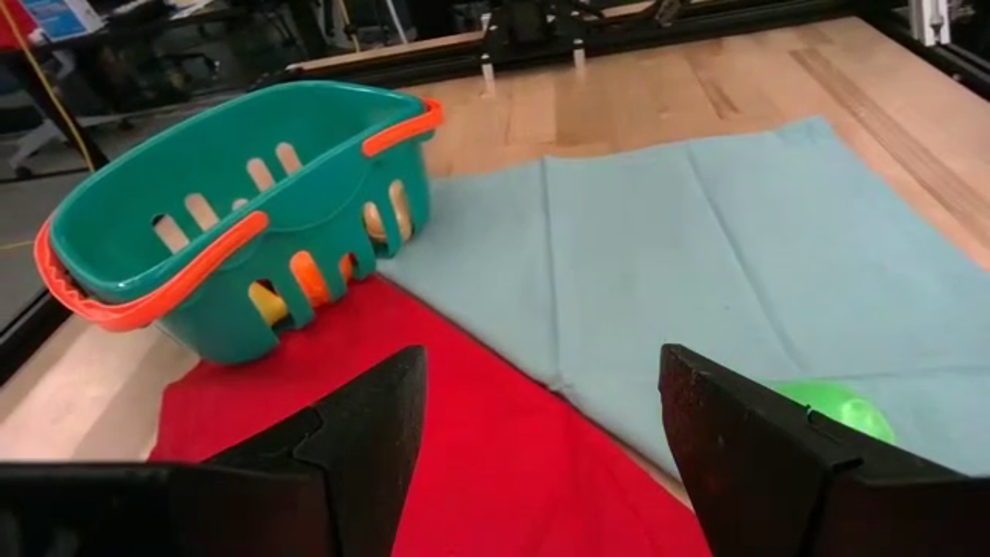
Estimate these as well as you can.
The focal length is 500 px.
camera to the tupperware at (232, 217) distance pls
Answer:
24.3 cm
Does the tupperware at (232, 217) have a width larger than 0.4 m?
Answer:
No
